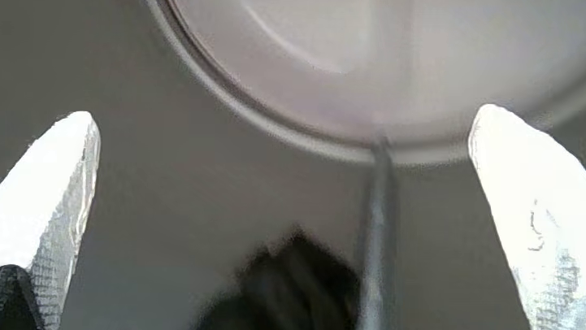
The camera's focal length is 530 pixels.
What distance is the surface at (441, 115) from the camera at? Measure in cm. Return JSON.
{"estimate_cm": 72.6}

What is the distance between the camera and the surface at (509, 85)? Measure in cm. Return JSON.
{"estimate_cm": 69.8}

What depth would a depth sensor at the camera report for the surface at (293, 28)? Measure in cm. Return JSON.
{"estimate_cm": 69.9}

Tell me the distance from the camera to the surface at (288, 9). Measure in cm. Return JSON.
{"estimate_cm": 68.7}

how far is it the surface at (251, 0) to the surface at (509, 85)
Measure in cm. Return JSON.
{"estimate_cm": 34.5}

